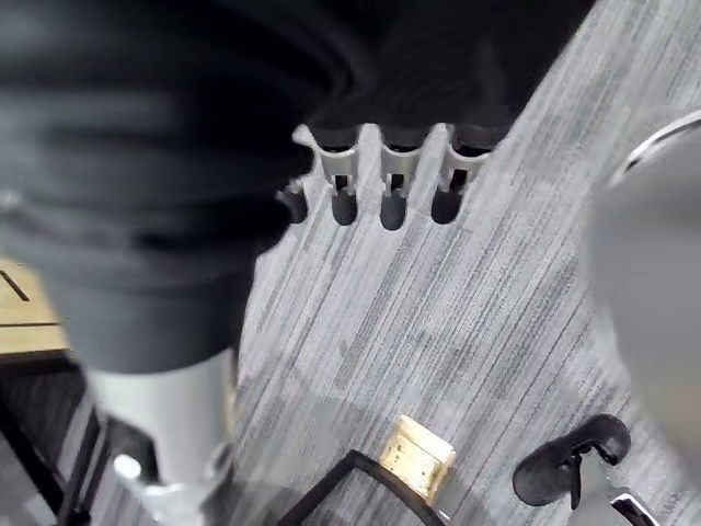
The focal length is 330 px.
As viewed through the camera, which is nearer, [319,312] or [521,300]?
[521,300]

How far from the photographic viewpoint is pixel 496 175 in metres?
0.575

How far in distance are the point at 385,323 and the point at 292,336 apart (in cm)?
20.8

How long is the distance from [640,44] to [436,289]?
0.505 m

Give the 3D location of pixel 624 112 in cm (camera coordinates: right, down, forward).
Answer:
(44.2, -25.5, 51.0)

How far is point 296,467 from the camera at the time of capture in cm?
69.9

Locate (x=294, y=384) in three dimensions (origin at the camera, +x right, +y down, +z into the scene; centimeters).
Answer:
(-10.2, 23.3, 71.1)

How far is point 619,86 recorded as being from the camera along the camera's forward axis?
51.8cm

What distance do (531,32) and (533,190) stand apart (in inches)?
22.66

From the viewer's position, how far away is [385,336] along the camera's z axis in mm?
641

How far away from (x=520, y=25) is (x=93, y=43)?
2.69 inches

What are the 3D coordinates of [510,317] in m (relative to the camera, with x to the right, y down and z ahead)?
(0.286, 0.070, 0.560)

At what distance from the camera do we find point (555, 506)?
1.708 feet

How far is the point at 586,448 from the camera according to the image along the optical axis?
0.472 m

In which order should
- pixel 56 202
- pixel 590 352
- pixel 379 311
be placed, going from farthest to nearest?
1. pixel 379 311
2. pixel 590 352
3. pixel 56 202

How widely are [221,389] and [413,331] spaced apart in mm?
583

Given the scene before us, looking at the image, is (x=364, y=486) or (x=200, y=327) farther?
(x=364, y=486)

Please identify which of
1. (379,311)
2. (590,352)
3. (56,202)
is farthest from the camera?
(379,311)

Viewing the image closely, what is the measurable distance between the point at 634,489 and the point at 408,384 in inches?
14.26

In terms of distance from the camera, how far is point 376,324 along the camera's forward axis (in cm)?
65.0

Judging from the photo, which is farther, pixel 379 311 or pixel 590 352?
pixel 379 311

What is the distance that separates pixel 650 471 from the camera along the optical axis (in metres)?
0.480

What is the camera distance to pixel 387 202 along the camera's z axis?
0.183 metres
